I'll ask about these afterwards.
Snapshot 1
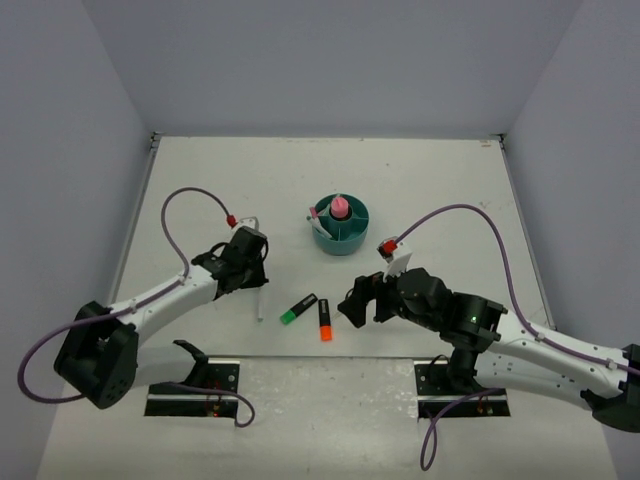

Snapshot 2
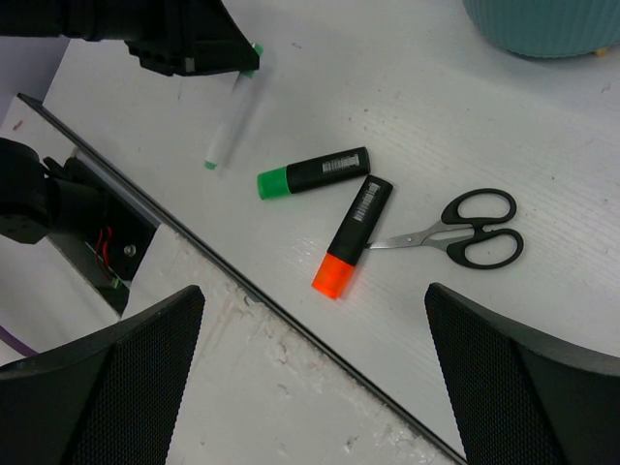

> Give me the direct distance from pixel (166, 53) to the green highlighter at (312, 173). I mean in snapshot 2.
14.1 cm.
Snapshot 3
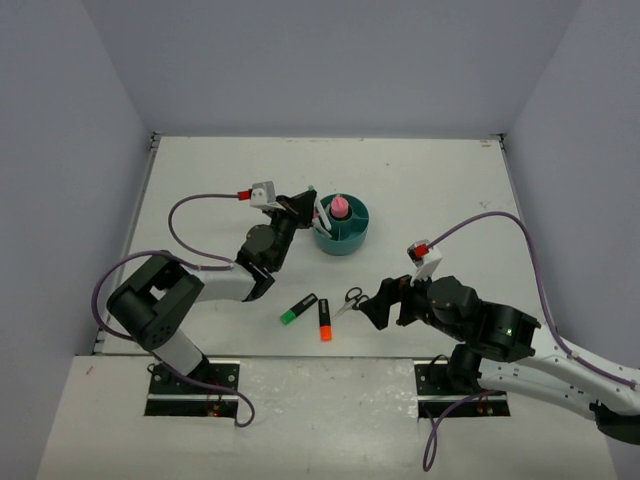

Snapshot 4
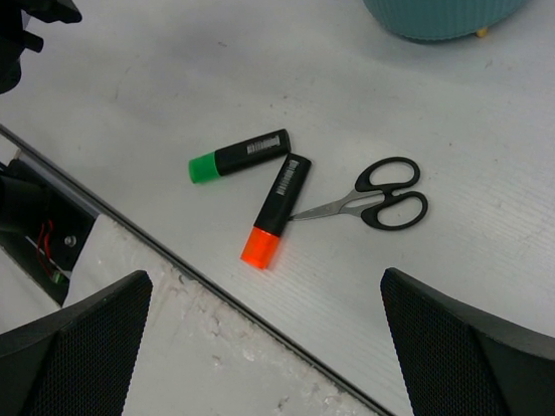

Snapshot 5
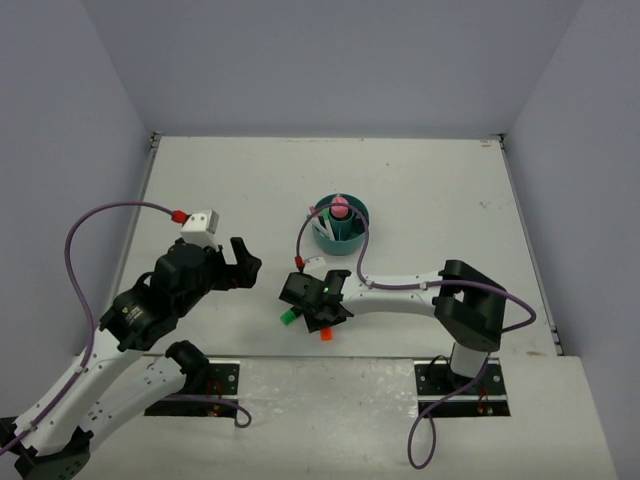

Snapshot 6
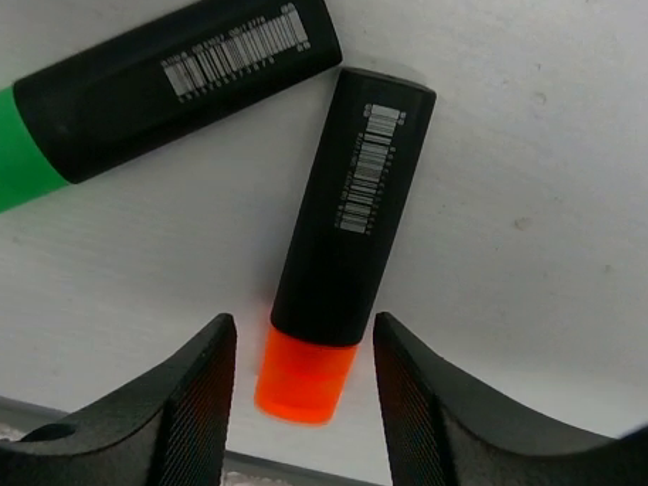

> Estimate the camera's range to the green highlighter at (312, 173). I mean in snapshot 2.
32.8 cm.
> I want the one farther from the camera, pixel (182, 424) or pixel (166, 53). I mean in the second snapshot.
Pixel (182, 424).
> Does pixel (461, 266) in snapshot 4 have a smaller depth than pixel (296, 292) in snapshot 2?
Yep.
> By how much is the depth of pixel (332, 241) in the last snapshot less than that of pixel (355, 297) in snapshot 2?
17.1 cm.
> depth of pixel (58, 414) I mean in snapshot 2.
6.6 cm.
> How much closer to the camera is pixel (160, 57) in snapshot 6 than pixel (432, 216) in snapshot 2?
17.4 cm.
